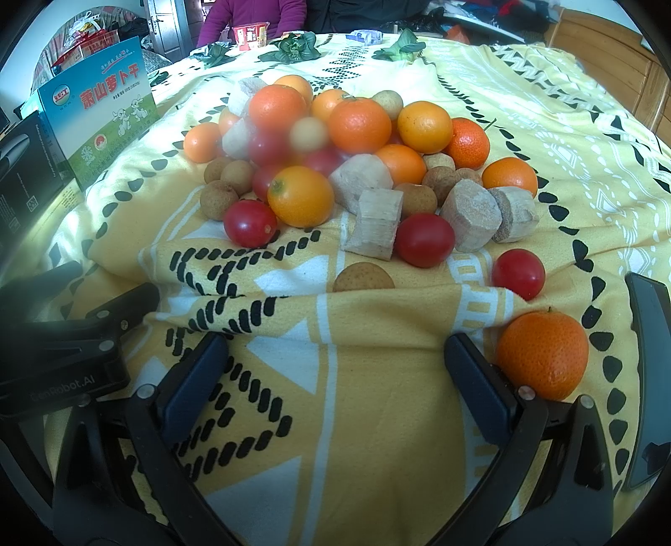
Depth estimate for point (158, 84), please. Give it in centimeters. 47.1 cm
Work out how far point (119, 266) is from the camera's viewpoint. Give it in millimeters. 110 mm
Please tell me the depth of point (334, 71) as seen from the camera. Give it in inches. 13.3 in
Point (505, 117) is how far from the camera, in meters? 0.228 m
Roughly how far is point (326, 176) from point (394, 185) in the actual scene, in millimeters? 39 mm
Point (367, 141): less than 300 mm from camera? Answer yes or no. Yes
